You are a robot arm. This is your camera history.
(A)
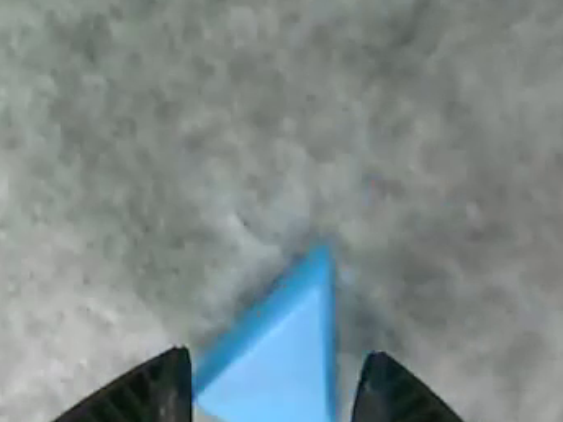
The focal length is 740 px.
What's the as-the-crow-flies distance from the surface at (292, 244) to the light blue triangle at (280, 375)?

0.9 inches

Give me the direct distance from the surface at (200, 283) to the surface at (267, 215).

0.7 inches

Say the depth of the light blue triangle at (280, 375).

4.7 inches

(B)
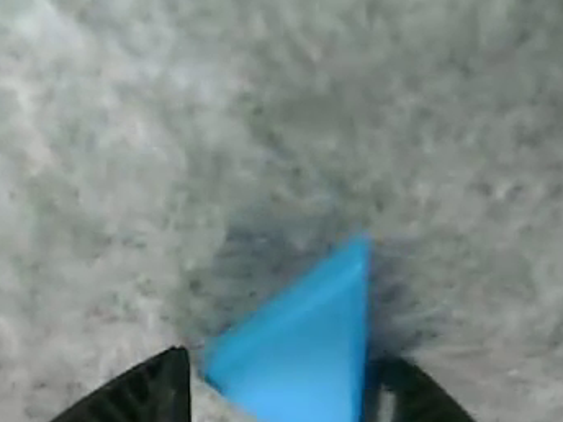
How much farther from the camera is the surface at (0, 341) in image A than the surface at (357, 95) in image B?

1.4 inches

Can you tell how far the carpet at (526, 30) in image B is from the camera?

3.4 inches

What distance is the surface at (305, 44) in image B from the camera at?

3.5 inches

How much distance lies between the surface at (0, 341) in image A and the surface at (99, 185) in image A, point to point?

1.4 inches

